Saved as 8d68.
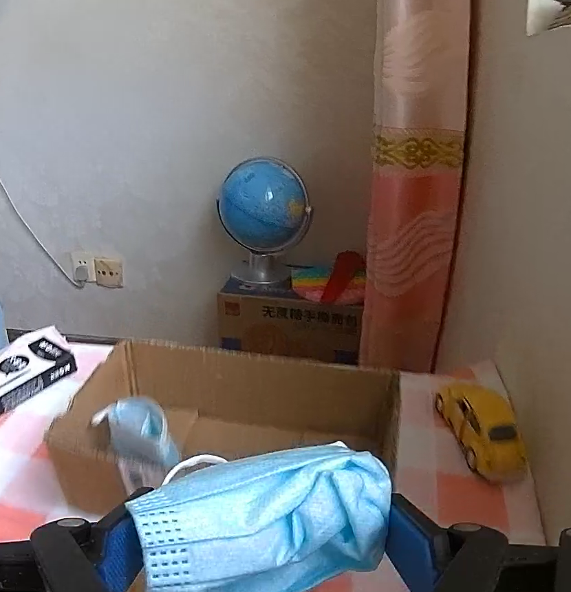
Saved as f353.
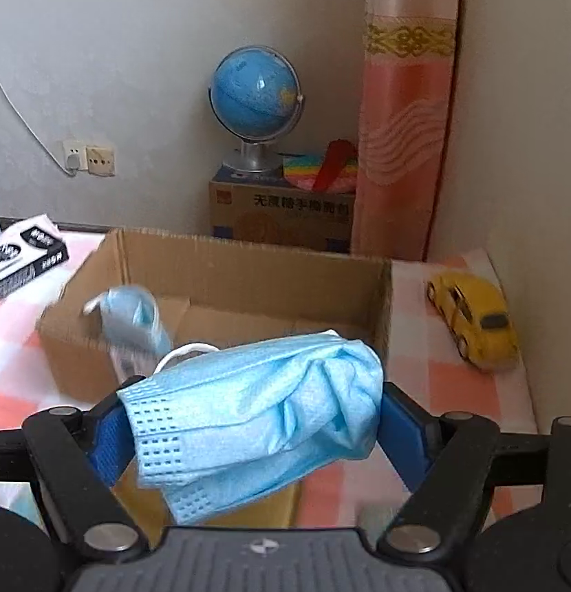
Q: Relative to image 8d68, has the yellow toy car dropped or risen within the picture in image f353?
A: risen
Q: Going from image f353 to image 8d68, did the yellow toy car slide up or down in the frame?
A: down
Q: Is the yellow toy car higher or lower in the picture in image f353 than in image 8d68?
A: higher
